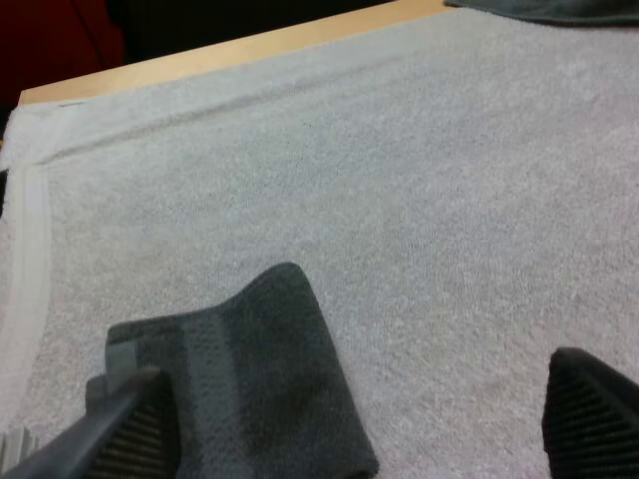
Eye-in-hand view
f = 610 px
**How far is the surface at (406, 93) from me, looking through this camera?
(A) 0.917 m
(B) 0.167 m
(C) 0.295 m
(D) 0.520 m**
D

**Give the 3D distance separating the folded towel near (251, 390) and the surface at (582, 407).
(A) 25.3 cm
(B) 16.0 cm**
A

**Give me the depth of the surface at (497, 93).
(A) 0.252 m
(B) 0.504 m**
B

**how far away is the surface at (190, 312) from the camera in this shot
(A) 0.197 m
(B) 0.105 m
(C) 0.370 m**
C

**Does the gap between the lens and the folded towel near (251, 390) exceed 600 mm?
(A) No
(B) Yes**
A

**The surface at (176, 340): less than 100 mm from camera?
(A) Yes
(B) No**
B

